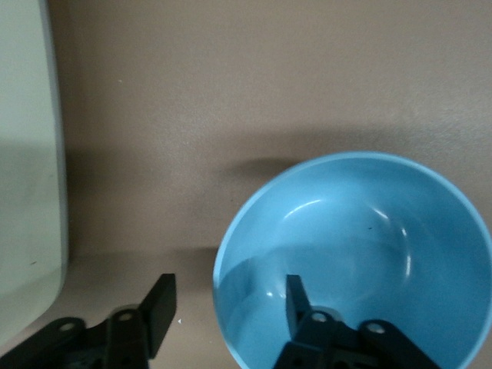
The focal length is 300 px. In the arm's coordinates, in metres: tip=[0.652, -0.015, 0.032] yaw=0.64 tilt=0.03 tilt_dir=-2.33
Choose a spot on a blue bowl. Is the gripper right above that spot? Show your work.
Blue bowl: at (385, 242)
Where the gripper would land: (229, 300)
Error right in the picture: about 0.093 m
Error up in the picture: about 0.026 m
Picture right, in the arm's axes = (cos(yaw), sin(yaw)) = (cos(0.64), sin(0.64)) = (0.802, 0.597)
Picture up, in the arm's axes = (-sin(yaw), cos(yaw)) = (-0.597, 0.802)
Move = error right * picture right + error up * picture up = 0.093 * (0.802, 0.597) + 0.026 * (-0.597, 0.802) = (0.059, 0.076) m
New position = tip + move = (0.652, -0.015) + (0.059, 0.076) = (0.711, 0.061) m
Distance to move = sqrt(0.059^2 + 0.076^2) = 0.096 m
Lined up (within 0.02 m)? 0.096 >= 0.02, so no
